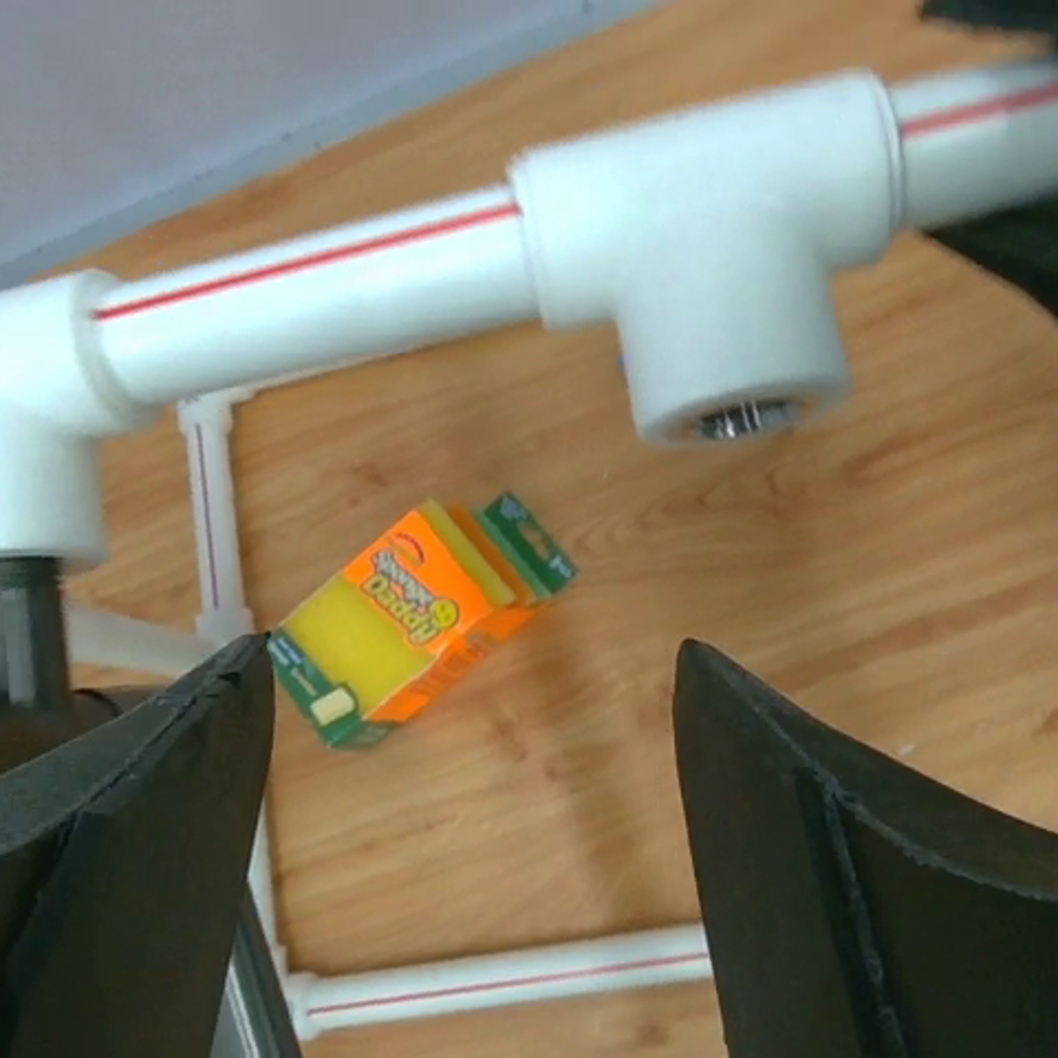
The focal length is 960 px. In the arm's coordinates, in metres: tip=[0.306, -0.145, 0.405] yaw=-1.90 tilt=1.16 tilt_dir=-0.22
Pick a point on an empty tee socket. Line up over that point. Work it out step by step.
Empty tee socket: at (710, 254)
Spot straight below the gripper: (643, 751)
Error right in the picture ≈ 0.039 m
Error up in the picture ≈ 0.065 m
Picture right, in the arm's axes = (cos(yaw), sin(yaw)) = (cos(-1.90), sin(-1.90)) = (-0.323, -0.946)
Picture up, in the arm's axes = (-sin(yaw), cos(yaw)) = (0.946, -0.323)
Move = error right × picture right + error up × picture up = 0.039 × (-0.323, -0.946) + 0.065 × (0.946, -0.323) = (0.049, -0.058) m
New position = tip + move = (0.306, -0.145) + (0.049, -0.058) = (0.355, -0.203) m
Distance to move = √(0.049² + (-0.058)²) = 0.076 m
Lined up to begin with (within 0.02 m)? 0.076 ≥ 0.02, so no
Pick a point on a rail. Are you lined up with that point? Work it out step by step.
Rail: at (303, 254)
Spot straight below the gripper: (643, 751)
Error right in the picture ≈ -0.034 m
Error up in the picture ≈ 0.075 m
Picture right, in the arm's axes = (cos(yaw), sin(yaw)) = (cos(-1.90), sin(-1.90)) = (-0.323, -0.946)
Picture up, in the arm's axes = (-sin(yaw), cos(yaw)) = (0.946, -0.323)
Move = error right × picture right + error up × picture up = -0.034 × (-0.323, -0.946) + 0.075 × (0.946, -0.323) = (0.082, 0.008) m
New position = tip + move = (0.306, -0.145) + (0.082, 0.008) = (0.388, -0.137) m
Distance to move = √(0.082² + 0.008²) = 0.082 m
Lined up (within 0.02 m)? 0.082 ≥ 0.02, so no
